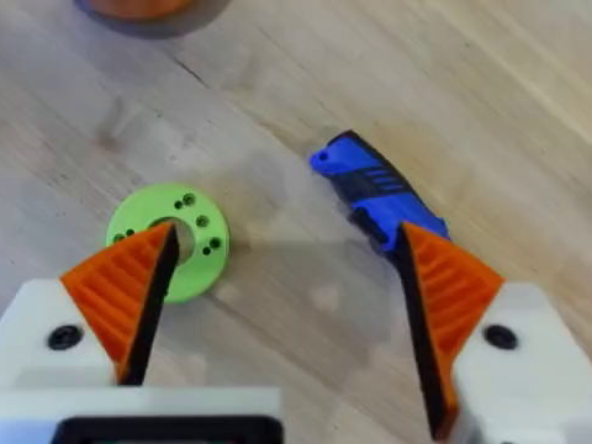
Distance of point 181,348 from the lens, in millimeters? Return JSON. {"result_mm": 345}
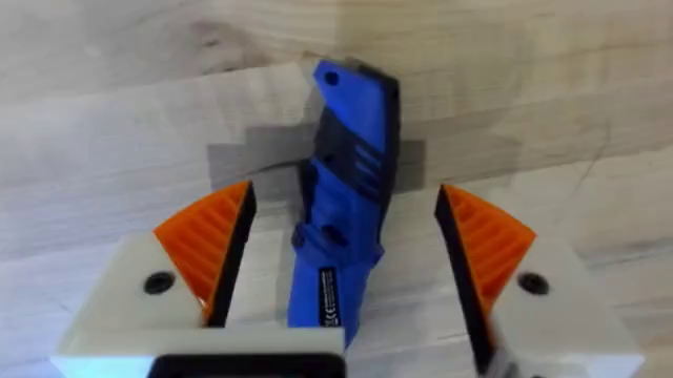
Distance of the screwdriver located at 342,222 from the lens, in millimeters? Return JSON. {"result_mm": 214}
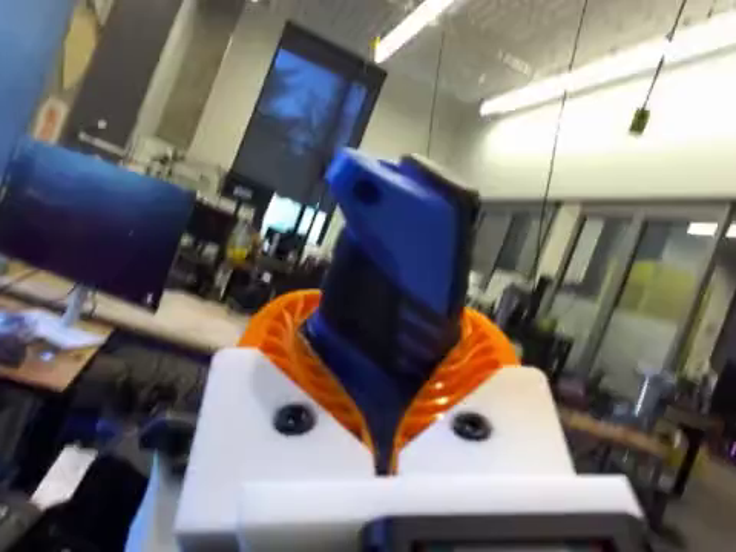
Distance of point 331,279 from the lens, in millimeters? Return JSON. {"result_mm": 160}
